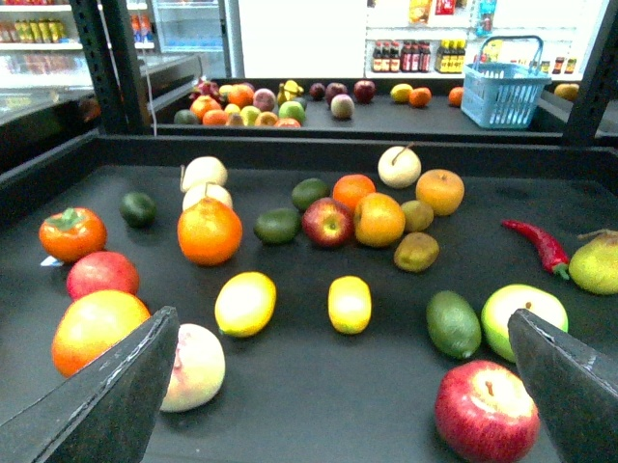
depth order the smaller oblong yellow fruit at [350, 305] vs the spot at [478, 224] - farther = spot at [478, 224]
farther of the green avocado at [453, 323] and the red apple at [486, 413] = green avocado
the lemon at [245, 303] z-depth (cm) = 47.0
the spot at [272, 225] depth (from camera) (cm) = 64.6
